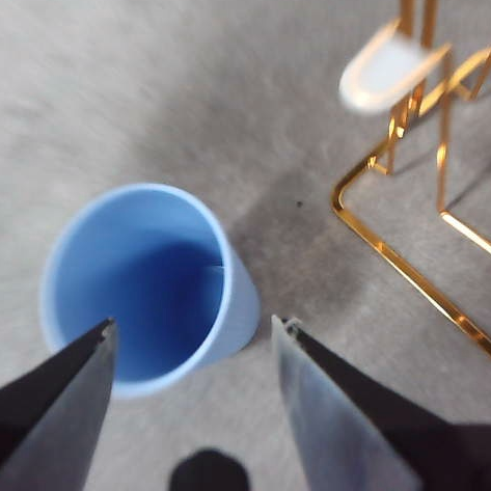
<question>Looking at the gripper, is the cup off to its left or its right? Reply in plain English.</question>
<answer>The cup? left.</answer>
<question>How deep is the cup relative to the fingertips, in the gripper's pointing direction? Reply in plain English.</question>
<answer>About 0.109 m along the axis.</answer>
